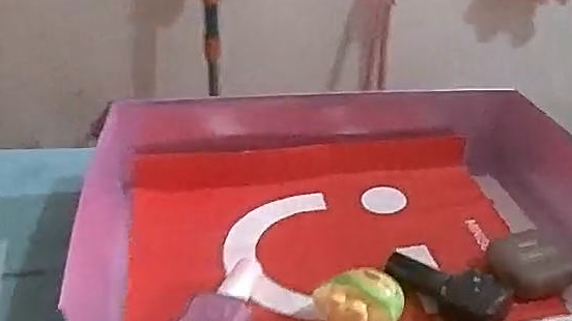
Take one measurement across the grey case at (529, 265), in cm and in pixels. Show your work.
Actual size ≈ 5.3 cm
Edge pixels: (497, 238), (562, 292)
Apparent size = √((562 - 497)² + (292 - 238)²) = 85 px
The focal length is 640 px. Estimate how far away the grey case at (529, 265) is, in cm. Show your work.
Depth = focal length · actual size / apparent size = 640 · 5.3 / 85 = 39.9 cm
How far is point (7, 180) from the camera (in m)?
0.44
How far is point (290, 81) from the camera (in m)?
1.44
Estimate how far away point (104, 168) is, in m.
0.37
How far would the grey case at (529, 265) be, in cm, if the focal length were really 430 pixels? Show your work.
Depth = focal length · actual size / apparent size = 430 · 5.3 / 85 = 26.8 cm
